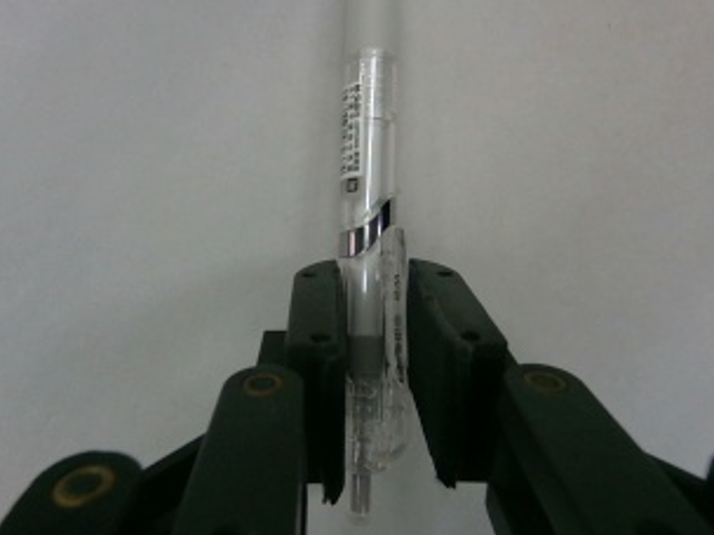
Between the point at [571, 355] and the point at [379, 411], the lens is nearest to the point at [379, 411].
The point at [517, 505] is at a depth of 6.6 cm.
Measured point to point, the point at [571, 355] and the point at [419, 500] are 4.9 cm apart.
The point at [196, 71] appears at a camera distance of 11.3 cm.
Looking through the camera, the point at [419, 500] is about 11.6 cm away.
